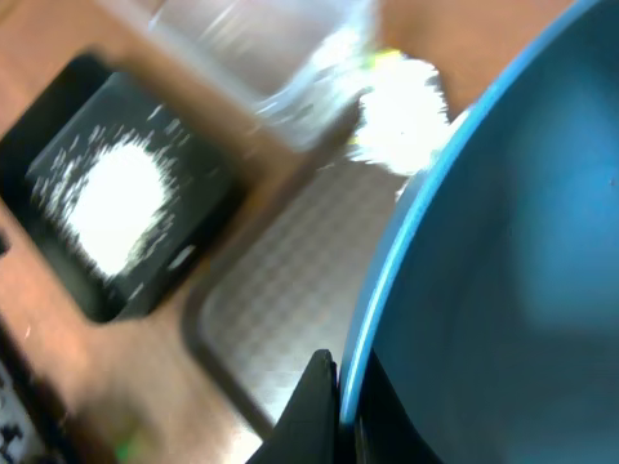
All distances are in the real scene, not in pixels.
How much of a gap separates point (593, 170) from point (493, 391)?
0.233 feet

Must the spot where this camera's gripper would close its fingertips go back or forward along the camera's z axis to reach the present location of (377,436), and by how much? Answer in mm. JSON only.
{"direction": "back", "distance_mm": 37}

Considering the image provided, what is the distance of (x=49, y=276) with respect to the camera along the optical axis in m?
0.443

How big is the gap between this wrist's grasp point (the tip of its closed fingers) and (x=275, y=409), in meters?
0.263

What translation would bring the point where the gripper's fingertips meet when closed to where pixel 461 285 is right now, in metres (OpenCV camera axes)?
(0.038, -0.019, 0.021)

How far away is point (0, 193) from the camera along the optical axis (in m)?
0.453

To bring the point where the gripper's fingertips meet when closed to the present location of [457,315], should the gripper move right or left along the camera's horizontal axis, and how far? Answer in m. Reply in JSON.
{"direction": "right", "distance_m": 0.037}

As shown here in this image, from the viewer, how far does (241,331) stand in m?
0.359

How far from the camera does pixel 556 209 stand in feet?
0.389

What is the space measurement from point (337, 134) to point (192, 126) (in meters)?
0.158

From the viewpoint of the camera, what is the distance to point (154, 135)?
449 mm

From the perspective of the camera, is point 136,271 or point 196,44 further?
point 196,44

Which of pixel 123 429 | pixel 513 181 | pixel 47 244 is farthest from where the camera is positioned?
pixel 47 244

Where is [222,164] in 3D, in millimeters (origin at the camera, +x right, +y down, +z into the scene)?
(-84, -66, 410)

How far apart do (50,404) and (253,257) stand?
0.239 meters

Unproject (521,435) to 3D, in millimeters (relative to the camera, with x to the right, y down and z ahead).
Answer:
(63, 60, 120)

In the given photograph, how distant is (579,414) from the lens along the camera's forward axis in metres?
0.123

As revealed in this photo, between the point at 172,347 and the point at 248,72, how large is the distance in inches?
11.04

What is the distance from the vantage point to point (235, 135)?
1.374 ft

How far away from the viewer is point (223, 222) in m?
0.388

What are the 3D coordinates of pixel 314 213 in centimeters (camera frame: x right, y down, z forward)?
(0.5, -1.6, 36.9)

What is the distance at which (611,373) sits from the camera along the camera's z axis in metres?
0.124

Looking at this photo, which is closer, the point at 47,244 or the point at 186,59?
the point at 47,244

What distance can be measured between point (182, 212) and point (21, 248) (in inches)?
7.86

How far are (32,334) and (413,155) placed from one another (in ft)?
1.342

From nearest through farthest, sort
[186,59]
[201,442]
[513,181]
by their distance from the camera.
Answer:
[513,181], [201,442], [186,59]

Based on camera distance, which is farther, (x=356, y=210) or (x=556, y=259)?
(x=356, y=210)
